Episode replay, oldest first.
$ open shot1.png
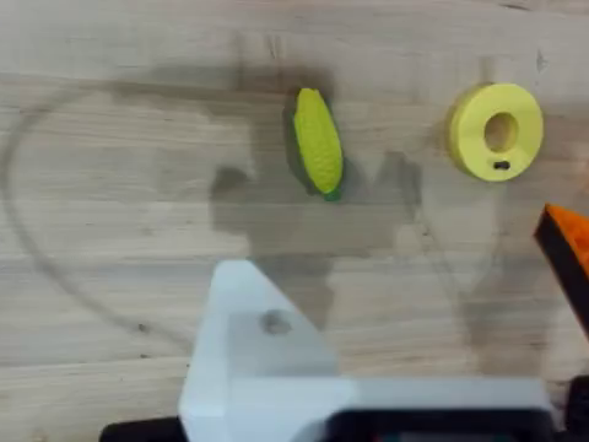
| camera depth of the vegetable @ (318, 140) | 36.2 cm |
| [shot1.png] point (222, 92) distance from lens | 37.4 cm |
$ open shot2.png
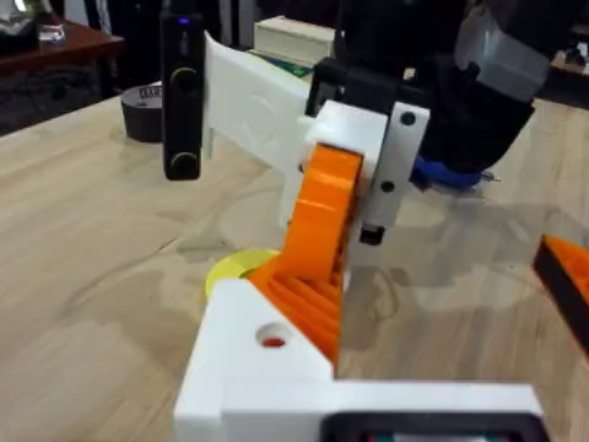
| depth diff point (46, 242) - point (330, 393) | 32.7 cm |
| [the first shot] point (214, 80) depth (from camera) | 37.2 cm |
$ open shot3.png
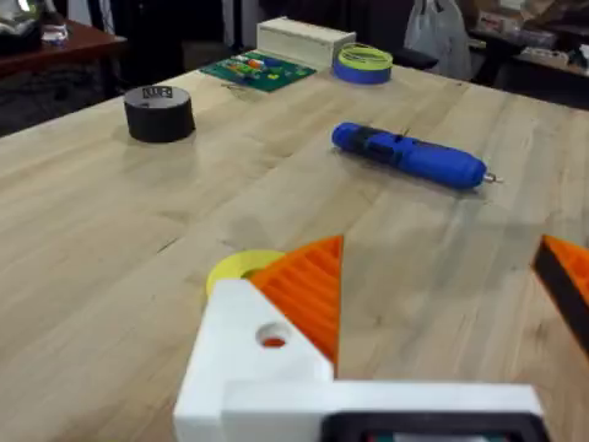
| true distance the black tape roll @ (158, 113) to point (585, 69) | 158.8 cm |
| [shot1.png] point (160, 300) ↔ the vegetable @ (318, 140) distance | 18.5 cm |
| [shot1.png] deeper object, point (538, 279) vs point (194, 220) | point (538, 279) |
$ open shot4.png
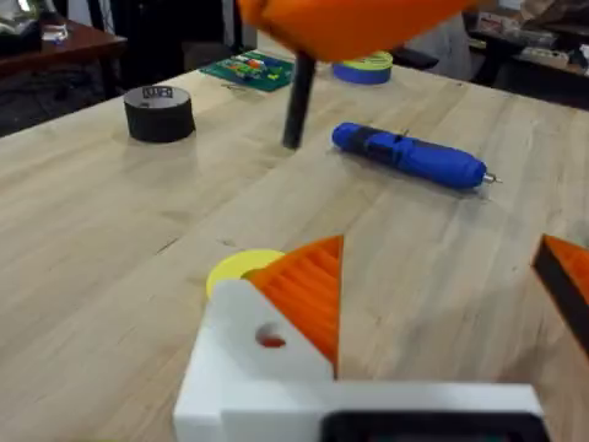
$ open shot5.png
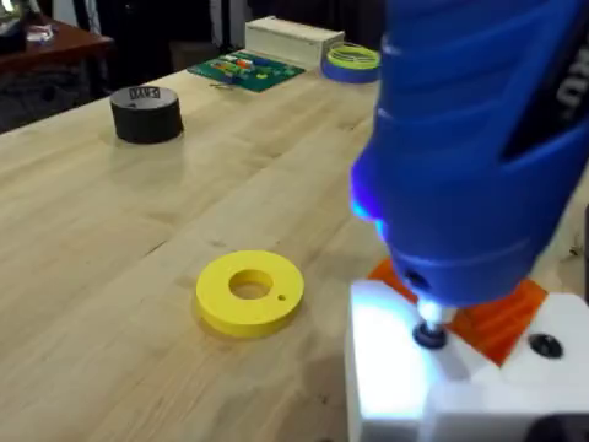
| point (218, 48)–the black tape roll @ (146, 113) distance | 213.5 cm |
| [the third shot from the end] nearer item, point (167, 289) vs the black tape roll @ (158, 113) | point (167, 289) |
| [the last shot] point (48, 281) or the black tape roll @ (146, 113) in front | point (48, 281) |
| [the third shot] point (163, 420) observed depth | 29.2 cm |
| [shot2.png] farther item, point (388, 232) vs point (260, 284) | point (388, 232) |
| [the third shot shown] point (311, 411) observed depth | 9.5 cm |
